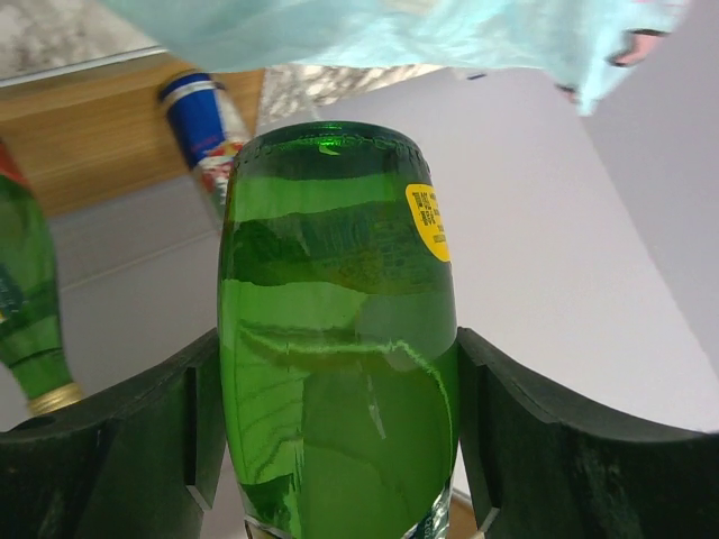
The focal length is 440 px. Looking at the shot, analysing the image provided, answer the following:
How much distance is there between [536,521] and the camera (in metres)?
0.071

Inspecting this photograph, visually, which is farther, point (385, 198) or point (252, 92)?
point (252, 92)

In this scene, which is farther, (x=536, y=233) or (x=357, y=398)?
(x=536, y=233)

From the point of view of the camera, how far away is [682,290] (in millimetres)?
588

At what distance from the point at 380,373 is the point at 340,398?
10 mm

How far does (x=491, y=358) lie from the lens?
104mm

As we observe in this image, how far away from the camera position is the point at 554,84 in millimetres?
628

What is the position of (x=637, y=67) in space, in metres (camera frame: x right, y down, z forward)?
(0.332, -0.247, 0.527)

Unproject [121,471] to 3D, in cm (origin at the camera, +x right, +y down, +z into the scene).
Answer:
(-3.8, 3.2, 6.9)

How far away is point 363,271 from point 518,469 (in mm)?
52

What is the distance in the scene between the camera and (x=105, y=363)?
1.381 feet

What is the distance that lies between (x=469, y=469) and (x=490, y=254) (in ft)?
1.507

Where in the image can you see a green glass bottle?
[337, 326]

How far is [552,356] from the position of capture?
0.543 metres

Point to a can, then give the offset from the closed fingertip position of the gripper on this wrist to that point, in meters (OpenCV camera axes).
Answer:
(208, 118), offset (-0.105, -0.130, 0.168)

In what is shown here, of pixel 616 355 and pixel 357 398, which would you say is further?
pixel 616 355

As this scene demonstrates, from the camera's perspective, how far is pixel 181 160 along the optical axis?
43.4cm

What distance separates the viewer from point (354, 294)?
10.2 centimetres

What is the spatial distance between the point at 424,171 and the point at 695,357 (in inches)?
26.04
